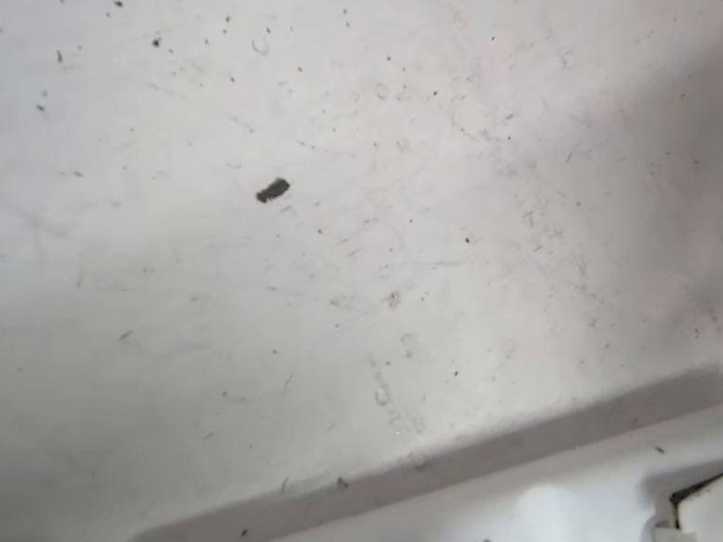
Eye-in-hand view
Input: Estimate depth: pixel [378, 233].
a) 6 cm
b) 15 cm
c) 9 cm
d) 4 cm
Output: b
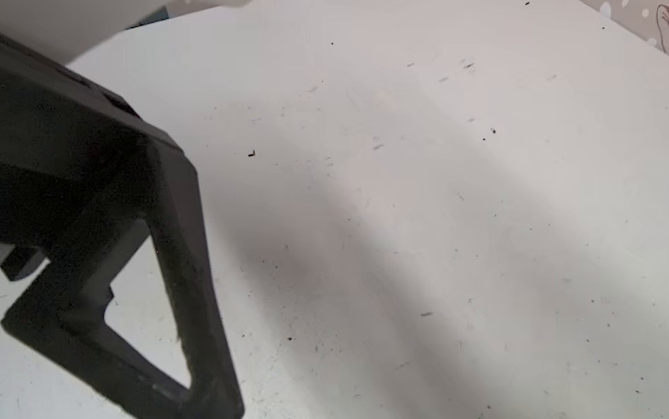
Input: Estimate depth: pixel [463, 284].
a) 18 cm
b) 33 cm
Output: b
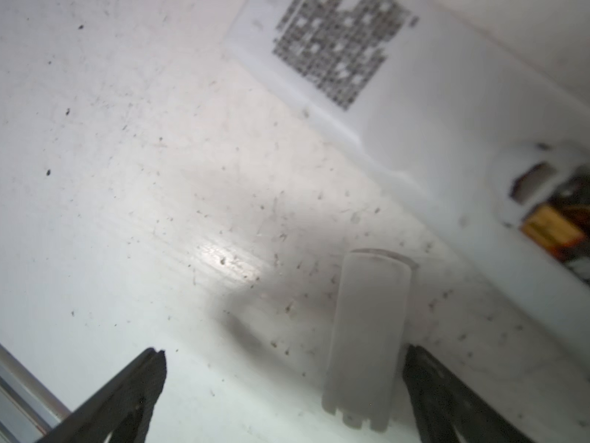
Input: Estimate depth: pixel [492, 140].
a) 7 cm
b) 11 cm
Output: a
